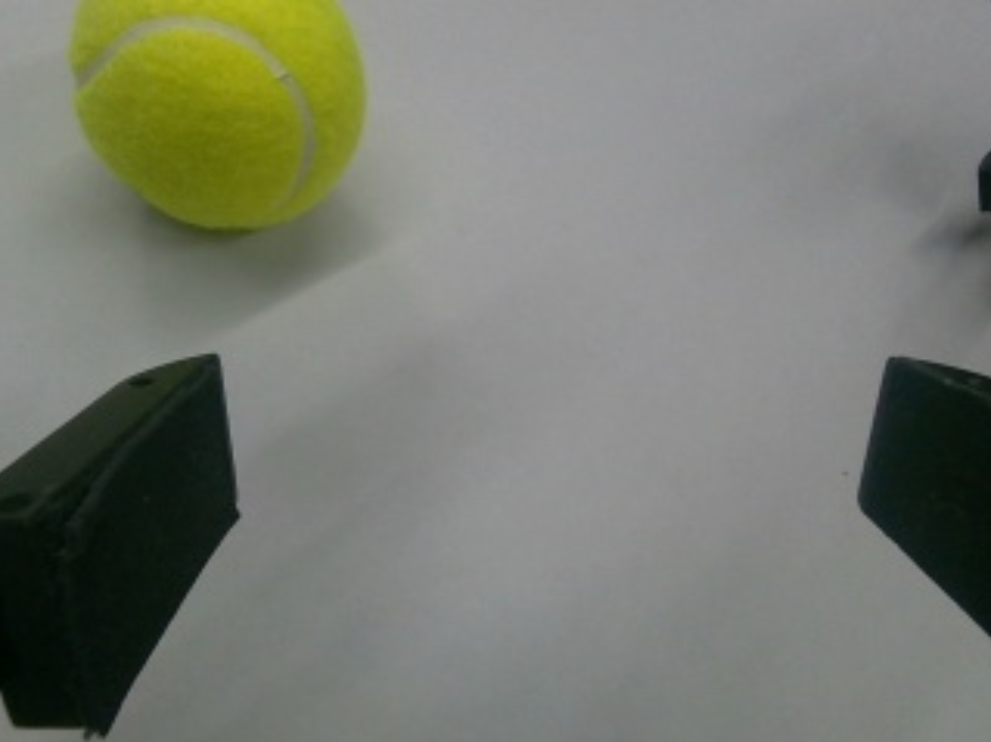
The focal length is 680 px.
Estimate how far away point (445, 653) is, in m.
0.151
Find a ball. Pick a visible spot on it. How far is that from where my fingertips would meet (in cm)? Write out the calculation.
Where the fingertips would meet: pixel (536, 411), depth ≈ 11.2 cm
Ball: pixel (219, 104), depth ≈ 13.4 cm
Ahead = object depth − fingertip depth = 13.4 − 11.2 = 2.2 cm
Right of the fingertips ≈ -6.1 cm
Down from the fingertips ≈ -6.0 cm
Total distance = √(ahead² + right² + down²) = √(2.2² + (-6.1)² + (-6.0)²) = 8.8 cm
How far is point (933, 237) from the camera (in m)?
0.272
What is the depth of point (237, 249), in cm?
18.1
